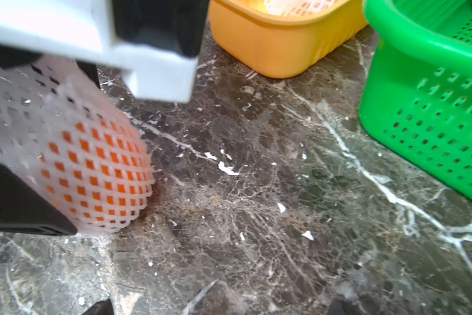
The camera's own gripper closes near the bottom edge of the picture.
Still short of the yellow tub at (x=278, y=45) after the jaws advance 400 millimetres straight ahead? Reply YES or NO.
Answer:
NO
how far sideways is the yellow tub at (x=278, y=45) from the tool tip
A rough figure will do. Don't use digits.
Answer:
right by fifty-six millimetres
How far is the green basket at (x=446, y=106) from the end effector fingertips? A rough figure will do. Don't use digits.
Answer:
one hundred seventy-five millimetres
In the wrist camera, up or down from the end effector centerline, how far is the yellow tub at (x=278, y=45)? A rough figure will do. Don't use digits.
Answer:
up by one hundred nine millimetres
